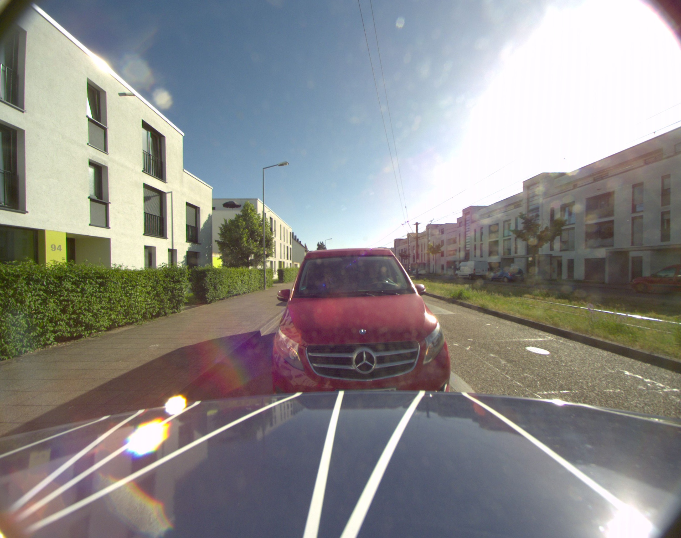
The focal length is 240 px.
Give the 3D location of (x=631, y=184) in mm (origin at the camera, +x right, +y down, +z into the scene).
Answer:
(25098, -7538, 20702)

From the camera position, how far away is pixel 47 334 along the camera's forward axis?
14.2 ft

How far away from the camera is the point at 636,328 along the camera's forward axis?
20.3 ft

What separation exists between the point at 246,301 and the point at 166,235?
18.3 ft

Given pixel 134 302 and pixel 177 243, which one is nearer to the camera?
pixel 134 302

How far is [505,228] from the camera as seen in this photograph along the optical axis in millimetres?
36403

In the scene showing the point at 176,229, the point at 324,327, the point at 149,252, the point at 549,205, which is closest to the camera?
the point at 324,327

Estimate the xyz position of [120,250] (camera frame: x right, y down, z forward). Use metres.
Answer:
(-8.93, -0.87, 9.66)

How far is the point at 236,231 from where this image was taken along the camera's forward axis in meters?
16.3

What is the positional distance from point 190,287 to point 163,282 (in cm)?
245

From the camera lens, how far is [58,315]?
14.6 feet

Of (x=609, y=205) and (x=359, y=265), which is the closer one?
(x=359, y=265)

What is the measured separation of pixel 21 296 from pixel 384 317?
5865 mm

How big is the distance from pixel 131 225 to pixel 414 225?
2744cm

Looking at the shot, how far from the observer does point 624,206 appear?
2127 centimetres

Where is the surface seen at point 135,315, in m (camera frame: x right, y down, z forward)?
(-5.33, 1.14, 6.18)

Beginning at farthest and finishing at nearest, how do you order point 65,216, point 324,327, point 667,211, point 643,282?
point 667,211 → point 643,282 → point 65,216 → point 324,327

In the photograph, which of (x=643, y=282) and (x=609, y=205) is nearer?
(x=643, y=282)

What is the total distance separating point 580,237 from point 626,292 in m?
12.6

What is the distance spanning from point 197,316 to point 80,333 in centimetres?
306

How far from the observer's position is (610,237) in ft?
73.4

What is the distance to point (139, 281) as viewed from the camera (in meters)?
6.16

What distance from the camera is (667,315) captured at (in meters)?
8.15
